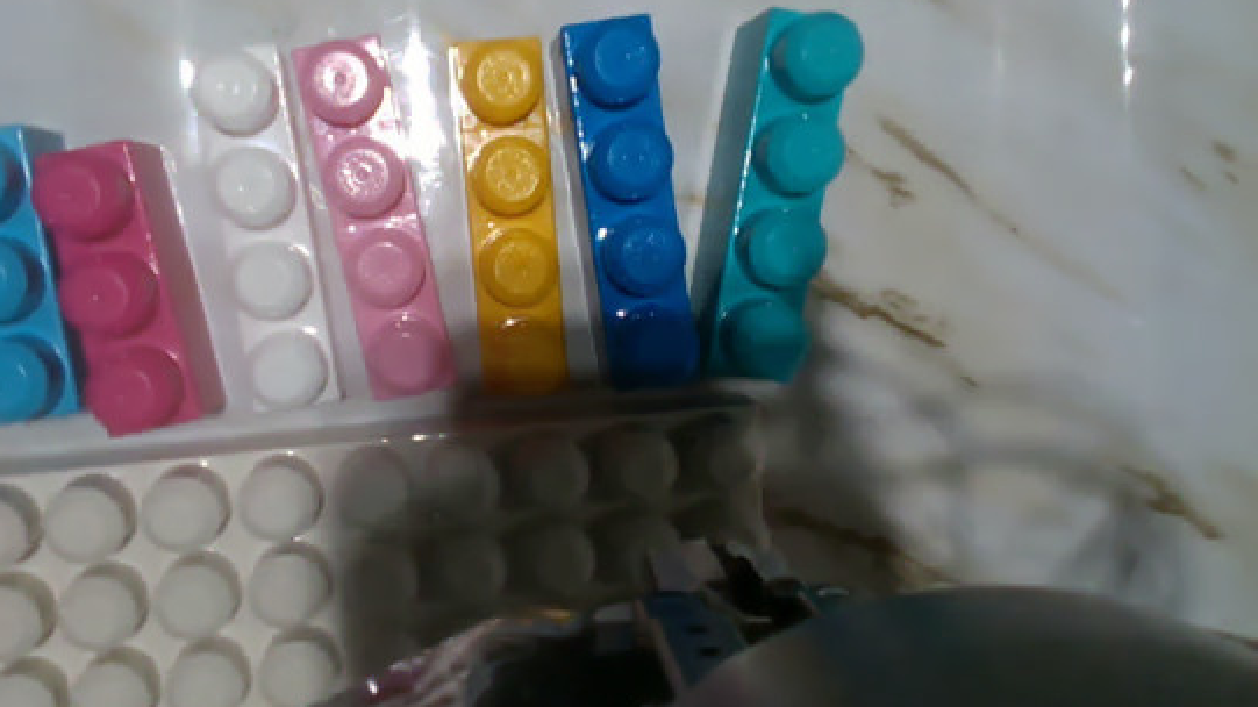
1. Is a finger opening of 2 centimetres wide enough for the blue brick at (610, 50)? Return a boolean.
False
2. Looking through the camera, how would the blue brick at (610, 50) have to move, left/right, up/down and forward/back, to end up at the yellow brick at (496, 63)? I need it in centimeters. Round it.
4 centimetres left, then 0 centimetres down, then 2 centimetres forward
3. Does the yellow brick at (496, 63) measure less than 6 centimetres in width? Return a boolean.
True
